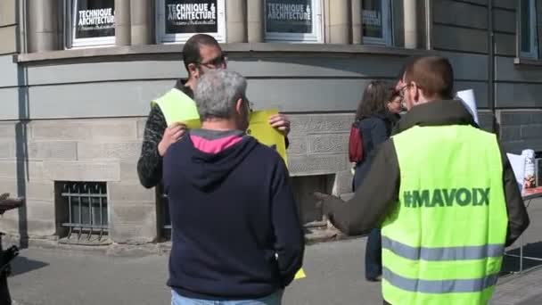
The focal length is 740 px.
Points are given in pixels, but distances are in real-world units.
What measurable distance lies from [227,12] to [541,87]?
7.32 m

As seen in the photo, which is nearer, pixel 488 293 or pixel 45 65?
pixel 488 293

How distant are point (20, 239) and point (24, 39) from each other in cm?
248

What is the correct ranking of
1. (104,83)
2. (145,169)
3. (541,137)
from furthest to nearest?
(541,137)
(104,83)
(145,169)

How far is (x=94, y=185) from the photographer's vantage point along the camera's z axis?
29.4 ft

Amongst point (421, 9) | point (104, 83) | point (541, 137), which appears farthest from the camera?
point (541, 137)

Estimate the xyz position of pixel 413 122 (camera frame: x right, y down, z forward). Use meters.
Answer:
(0.58, -0.12, 3.00)

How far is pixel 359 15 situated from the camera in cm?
940

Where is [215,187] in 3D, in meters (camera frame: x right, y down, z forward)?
(-0.21, 0.13, 2.82)

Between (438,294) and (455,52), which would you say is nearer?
(438,294)

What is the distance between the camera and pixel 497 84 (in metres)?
12.3

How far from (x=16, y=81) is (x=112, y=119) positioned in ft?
5.07

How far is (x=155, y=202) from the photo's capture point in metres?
8.46

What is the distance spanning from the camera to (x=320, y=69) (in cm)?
902

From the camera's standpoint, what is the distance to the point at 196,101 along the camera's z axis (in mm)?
2949

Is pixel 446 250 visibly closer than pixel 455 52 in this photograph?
Yes

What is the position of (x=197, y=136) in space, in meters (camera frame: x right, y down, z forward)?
(-0.29, -0.07, 2.93)

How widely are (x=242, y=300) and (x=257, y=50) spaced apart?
605cm

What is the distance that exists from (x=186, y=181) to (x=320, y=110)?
6.27 m

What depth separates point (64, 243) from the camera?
349 inches

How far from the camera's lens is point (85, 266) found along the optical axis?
806 centimetres

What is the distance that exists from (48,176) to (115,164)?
3.33 ft

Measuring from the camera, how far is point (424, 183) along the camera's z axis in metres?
2.90
